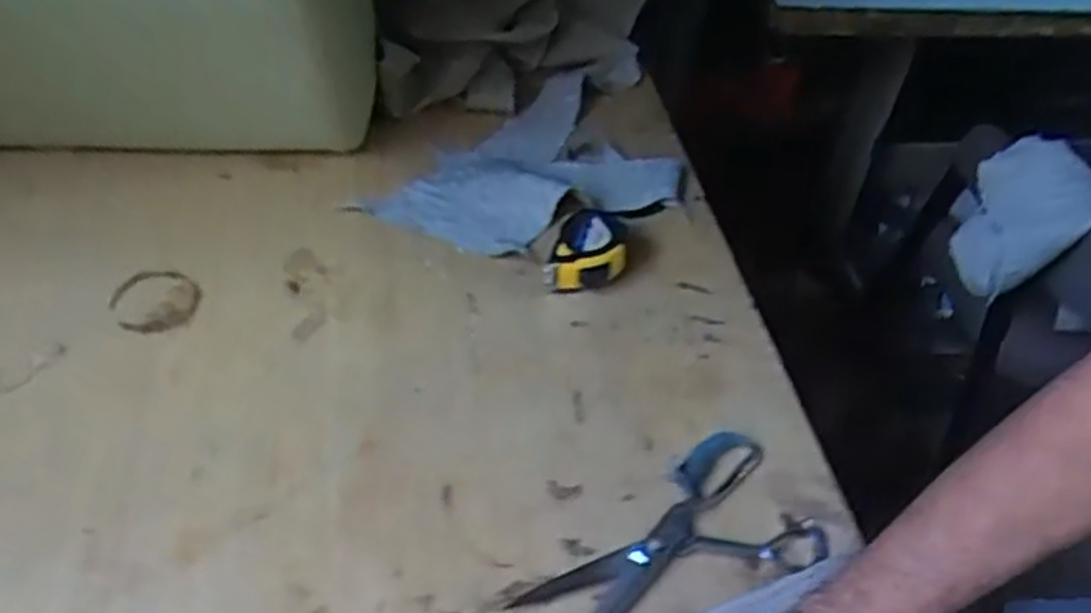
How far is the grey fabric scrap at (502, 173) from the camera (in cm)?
88.2
